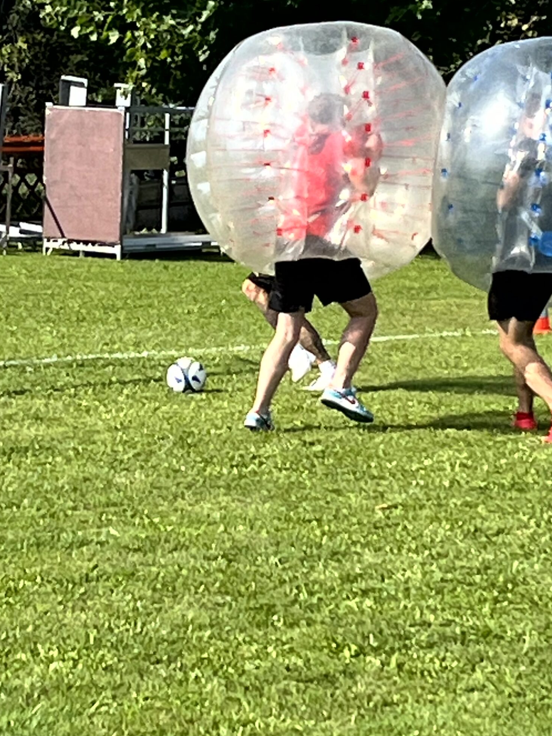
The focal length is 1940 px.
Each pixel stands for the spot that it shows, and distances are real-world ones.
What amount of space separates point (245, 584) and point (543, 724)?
1.80m

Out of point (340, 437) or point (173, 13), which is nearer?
point (340, 437)

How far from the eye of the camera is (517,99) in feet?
32.6

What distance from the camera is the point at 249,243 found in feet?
34.1

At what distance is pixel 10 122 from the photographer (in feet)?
111

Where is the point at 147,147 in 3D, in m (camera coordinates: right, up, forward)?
(-1.64, 2.80, 24.61)

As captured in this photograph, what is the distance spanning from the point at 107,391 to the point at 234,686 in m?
6.26

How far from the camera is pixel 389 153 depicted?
1038 cm

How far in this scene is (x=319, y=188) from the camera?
33.5 ft

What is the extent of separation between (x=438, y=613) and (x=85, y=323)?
9.61m

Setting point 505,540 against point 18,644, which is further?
point 505,540

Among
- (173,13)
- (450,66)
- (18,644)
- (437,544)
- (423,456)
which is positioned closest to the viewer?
(18,644)

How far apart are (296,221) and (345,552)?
2.96 meters

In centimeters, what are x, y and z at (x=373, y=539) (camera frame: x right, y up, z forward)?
(40, -70, 794)

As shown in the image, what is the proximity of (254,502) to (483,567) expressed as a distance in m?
1.46

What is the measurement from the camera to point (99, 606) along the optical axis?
22.2ft

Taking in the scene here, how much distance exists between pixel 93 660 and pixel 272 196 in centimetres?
452

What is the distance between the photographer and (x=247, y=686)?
589 centimetres

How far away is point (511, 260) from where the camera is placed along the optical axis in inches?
398

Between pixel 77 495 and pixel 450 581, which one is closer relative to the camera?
pixel 450 581

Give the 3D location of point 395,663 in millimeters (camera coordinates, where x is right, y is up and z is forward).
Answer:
(377, -932, 6150)

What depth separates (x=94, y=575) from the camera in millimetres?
7245

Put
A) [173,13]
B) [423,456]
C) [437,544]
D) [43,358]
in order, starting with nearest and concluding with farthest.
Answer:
[437,544], [423,456], [43,358], [173,13]
